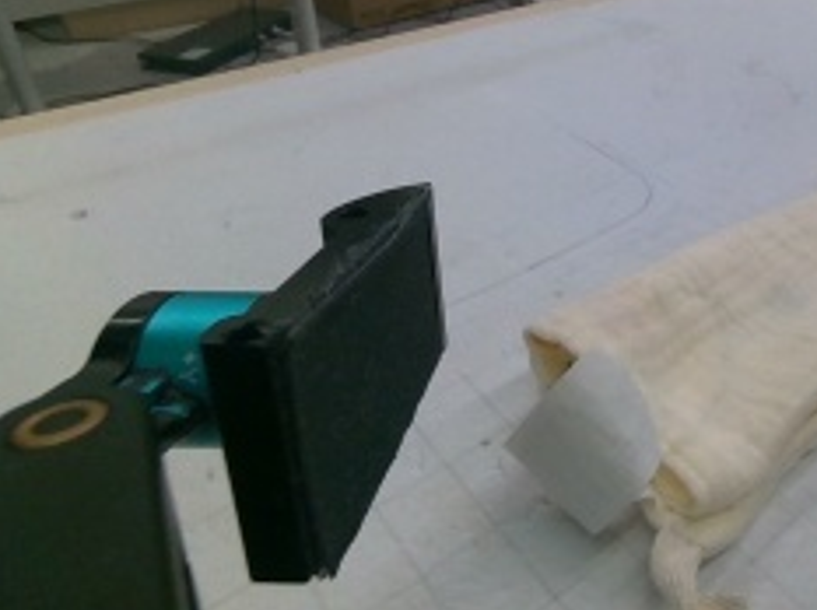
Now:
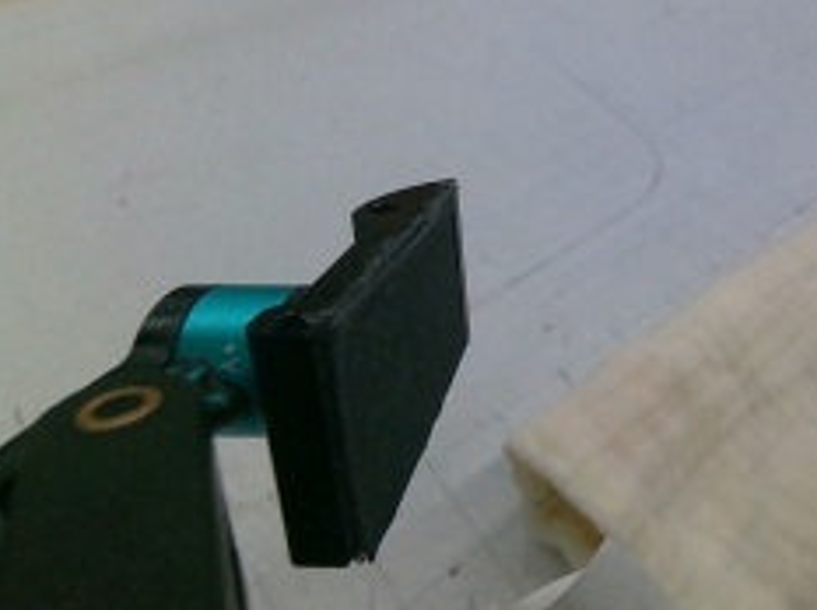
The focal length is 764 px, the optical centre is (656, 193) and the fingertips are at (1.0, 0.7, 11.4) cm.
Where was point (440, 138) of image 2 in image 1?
[473, 180]
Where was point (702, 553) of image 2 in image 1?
[682, 414]
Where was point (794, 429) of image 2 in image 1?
[753, 337]
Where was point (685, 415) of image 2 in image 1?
[665, 322]
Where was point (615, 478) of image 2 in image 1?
[606, 342]
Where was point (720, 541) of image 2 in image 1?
[695, 408]
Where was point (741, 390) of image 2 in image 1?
[710, 310]
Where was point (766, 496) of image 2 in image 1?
[730, 376]
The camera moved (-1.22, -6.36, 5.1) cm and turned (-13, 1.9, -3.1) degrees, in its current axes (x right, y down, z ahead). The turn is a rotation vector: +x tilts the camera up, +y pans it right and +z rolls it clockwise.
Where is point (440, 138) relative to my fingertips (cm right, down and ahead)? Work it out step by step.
In image 1: (473, 180)
Lens distortion: small
Without the rotation = (473, 180) rotated by (13, -1.9, 3.1) degrees = (445, -9)
Shift in y = -9 - 138 = -147 px
Pixels from centre = -9 - 193 = -202 px
Depth = (focal length * move down - pixels from centre * move ahead) / shift = (764 * (-6.36) - (-202) * 5.1) / (-147) = (-4859.04 - (-1030.2)) / (-147) = -3828.84 / (-147) = 26.0 cm
Right of the camera = (x - centre x) * depth / focal length = (440 - 656) * 26.0 / 764 = -7.4 cm
Down from the camera = (y - centre y) * depth / focal length = (138 - 193) * 26.0 / 764 = -1.9 cm
Offset = (right, down, depth) - fingertips = (-7.4, -1.9, 26.0) - (1.0, 0.7, 11.4) = (-8.4, -2.6, 14.6) cm
Is that point where the fingertips would close? no
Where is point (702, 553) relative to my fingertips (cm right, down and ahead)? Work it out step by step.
In image 1: (682, 414)
Lens distortion: small
Without the rotation = (682, 414) rotated by (13, -1.9, 3.1) degrees = (649, 235)
Shift in y = 235 - 553 = -318 px
Pixels from centre = 235 - 193 = 42 px
Depth = (focal length * move down - pixels from centre * move ahead) / shift = (764 * (-6.36) - 42 * 5.1) / (-318) = (-4859.04 - 214.2) / (-318) = -5073.24 / (-318) = 16.0 cm
Right of the camera = (x - centre x) * depth / focal length = (702 - 656) * 16.0 / 764 = 1.0 cm
Down from the camera = (y - centre y) * depth / focal length = (553 - 193) * 16.0 / 764 = 7.5 cm
Offset = (right, down, depth) - fingertips = (1.0, 7.5, 16.0) - (1.0, 0.7, 11.4) = (0.0, 6.8, 4.6) cm
Is that point where the fingertips would close? no
